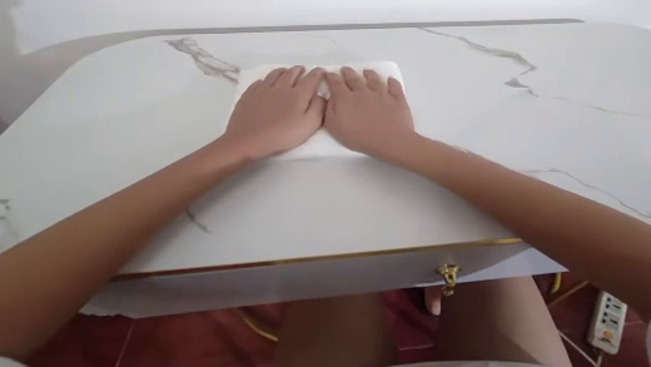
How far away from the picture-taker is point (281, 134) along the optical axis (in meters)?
0.365

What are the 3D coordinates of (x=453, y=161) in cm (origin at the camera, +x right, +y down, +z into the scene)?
(10.2, -2.1, 31.4)

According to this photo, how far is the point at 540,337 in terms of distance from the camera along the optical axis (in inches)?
20.71

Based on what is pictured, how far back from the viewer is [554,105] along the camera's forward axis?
0.407 metres

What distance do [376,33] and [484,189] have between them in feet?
1.204

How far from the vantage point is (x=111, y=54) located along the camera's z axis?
54.3cm

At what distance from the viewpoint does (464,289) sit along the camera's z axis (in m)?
0.578

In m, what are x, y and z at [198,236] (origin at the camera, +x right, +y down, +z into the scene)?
(-0.093, 0.048, 0.358)

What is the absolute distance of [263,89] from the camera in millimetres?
407

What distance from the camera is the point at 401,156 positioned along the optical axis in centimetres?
32.9

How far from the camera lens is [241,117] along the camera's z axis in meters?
0.388

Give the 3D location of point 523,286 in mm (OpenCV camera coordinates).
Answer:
(266, 180, 563)

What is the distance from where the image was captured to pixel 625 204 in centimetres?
32.4
